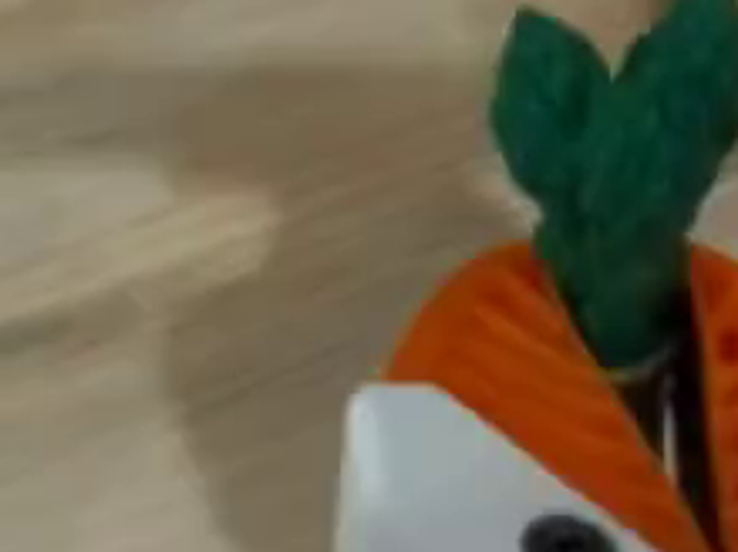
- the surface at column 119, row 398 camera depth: 389 mm
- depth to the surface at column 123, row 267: 394 mm
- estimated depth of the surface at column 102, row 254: 393 mm
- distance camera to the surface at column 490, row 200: 407 mm
